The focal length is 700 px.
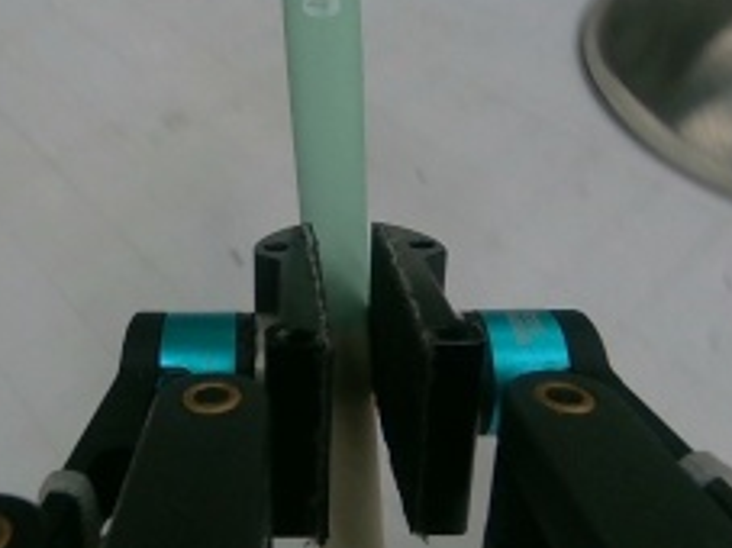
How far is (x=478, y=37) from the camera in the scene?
24.9 cm

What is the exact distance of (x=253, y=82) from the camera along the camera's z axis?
0.236m

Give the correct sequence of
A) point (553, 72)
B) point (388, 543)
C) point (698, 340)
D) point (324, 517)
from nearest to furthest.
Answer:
point (324, 517) < point (388, 543) < point (698, 340) < point (553, 72)

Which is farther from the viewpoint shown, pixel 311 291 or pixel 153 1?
pixel 153 1

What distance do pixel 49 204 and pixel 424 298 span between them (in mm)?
157

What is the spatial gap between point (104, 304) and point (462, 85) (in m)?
0.133

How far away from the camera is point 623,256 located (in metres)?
0.189

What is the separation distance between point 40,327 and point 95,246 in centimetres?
2.9

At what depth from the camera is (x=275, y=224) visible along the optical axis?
0.196 meters

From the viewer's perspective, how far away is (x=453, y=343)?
7.5cm

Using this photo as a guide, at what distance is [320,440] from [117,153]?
16.6 cm

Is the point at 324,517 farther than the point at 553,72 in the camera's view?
No

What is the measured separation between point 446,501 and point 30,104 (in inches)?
8.43

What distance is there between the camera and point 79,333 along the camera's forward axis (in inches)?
6.81

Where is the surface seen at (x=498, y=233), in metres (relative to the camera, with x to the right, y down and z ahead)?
(0.034, -0.011, 0.193)

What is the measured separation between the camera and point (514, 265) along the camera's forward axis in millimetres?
187

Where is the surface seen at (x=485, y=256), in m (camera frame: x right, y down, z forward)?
(0.030, -0.005, 0.189)

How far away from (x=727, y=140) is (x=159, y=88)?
0.575ft

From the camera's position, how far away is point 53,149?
8.52 inches

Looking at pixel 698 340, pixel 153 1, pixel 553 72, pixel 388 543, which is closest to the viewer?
pixel 388 543

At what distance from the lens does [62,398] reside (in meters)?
0.161

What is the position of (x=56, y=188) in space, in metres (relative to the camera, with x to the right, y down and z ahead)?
(-0.095, -0.026, 0.205)

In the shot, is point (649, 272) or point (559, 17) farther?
point (559, 17)
